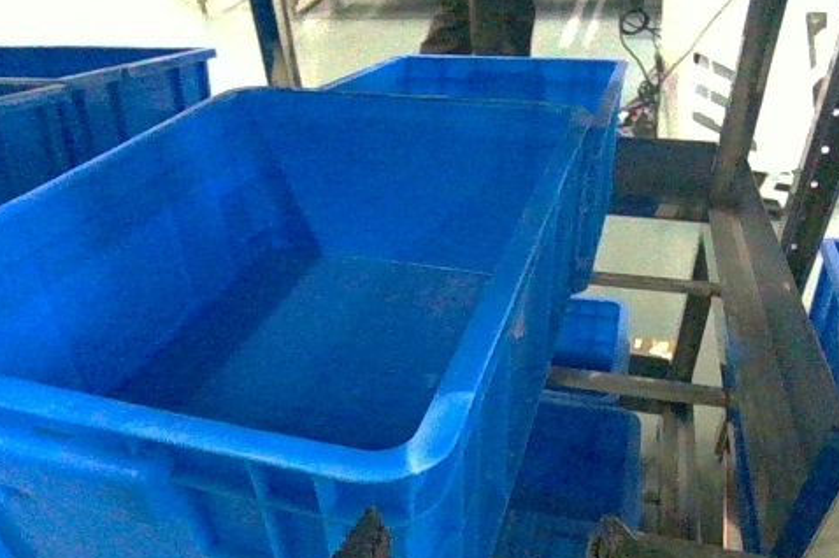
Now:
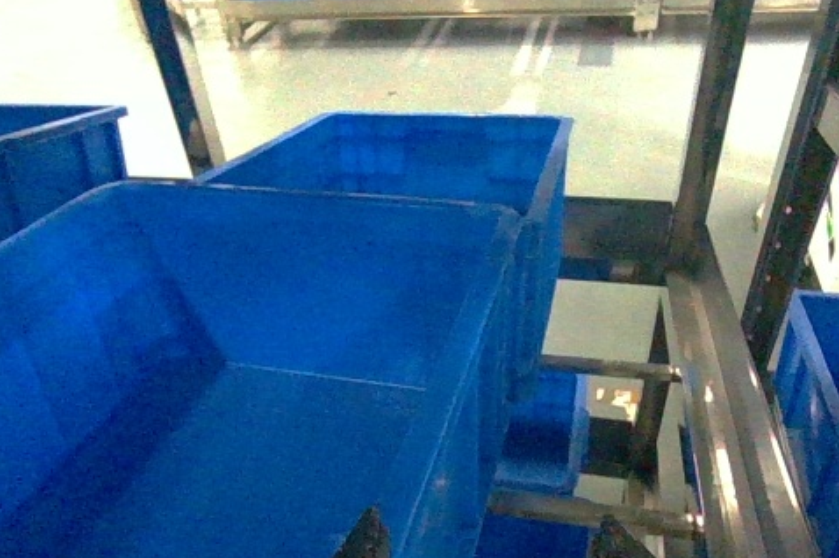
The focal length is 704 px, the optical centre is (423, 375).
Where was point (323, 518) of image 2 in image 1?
[412, 362]
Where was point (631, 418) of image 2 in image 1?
[667, 358]
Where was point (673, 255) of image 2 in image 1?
[716, 191]
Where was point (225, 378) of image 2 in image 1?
[320, 263]
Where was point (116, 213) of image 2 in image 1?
[240, 112]
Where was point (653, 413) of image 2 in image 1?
[689, 349]
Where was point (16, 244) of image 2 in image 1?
[169, 125]
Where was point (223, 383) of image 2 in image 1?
[319, 267]
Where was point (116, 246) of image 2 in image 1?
[237, 141]
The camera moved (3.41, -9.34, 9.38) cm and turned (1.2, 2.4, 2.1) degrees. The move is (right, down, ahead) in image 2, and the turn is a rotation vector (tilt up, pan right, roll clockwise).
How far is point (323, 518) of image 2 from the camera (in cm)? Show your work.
Same point in image 1: (412, 362)
Lens distortion: small
Corrected for the turn = (412, 362) rotated by (-1.2, -2.4, -2.1) degrees = (382, 378)
Shift in y = 378 - 518 = -140 px
Pixels from centre = 378 - 375 = 3 px
Depth = (focal length · move down - pixels from centre · move ahead) / shift = (704 · (-9.34) - 3 · 9.38) / (-140) = (-6575.36 - 28.14) / (-140) = -6603.5 / (-140) = 47.2 cm
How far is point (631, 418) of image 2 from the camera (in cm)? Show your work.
Same point in image 1: (667, 358)
Lens distortion: small
Corrected for the turn = (667, 358) rotated by (-1.2, -2.4, -2.1) degrees = (634, 365)
Shift in y = 365 - 418 = -53 px
Pixels from centre = 365 - 375 = -10 px
Depth = (focal length · move down - pixels from centre · move ahead) / shift = (704 · (-9.34) - (-10) · 9.38) / (-53) = (-6575.36 - (-93.8)) / (-53) = -6481.56 / (-53) = 122.3 cm
